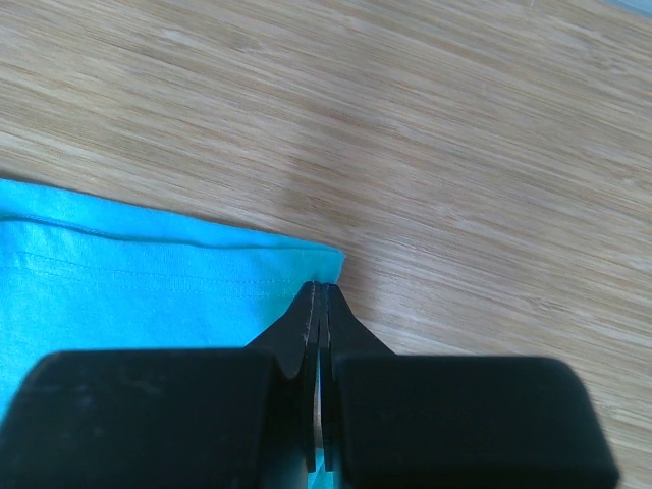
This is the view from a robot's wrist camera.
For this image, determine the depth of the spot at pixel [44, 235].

148mm

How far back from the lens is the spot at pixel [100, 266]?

151mm

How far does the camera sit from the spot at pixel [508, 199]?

149mm

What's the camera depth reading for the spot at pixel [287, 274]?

151mm

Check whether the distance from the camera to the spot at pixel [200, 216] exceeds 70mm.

yes

